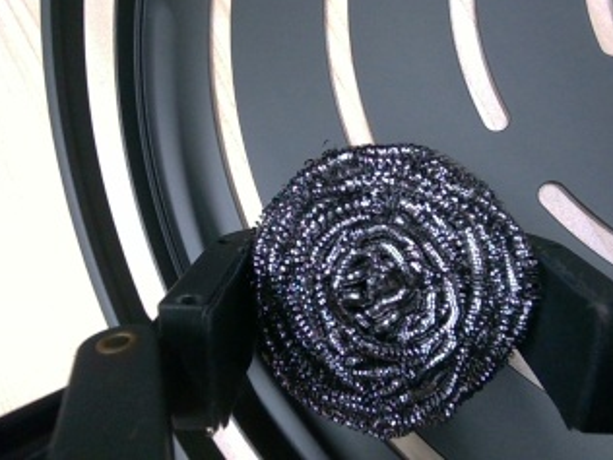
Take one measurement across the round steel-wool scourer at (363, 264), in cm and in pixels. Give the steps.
Real span ≈ 4.8 cm
Endpoints: (285, 186), (482, 383)
Span in the image = sqrt((482 - 285)^2 + (383 - 186)^2) = 279 px
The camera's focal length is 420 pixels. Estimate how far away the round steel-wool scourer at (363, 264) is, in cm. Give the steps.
Distance from the camera = focal length * real span / span in the image = 420 * 4.8 / 279 = 7.2 cm
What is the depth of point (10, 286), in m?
0.147
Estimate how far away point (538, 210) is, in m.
0.125
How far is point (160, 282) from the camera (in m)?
0.139
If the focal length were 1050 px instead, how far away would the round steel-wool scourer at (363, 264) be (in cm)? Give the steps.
Distance from the camera = focal length * real span / span in the image = 1050 * 4.8 / 279 = 18.1 cm
